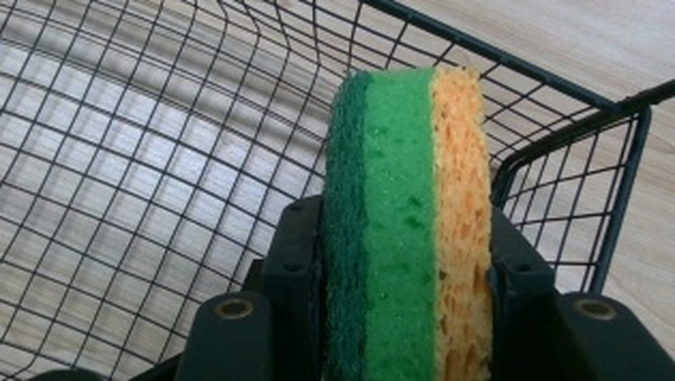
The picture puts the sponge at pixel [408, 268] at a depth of 7 cm.
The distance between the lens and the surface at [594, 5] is 20 cm.
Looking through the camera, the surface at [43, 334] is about 16 cm away.
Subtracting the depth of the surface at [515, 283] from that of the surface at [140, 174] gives 10 cm.
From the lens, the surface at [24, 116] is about 18 cm away.
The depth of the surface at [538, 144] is 15 cm.
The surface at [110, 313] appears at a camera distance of 17 cm.
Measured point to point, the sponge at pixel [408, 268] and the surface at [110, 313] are 14 cm apart.
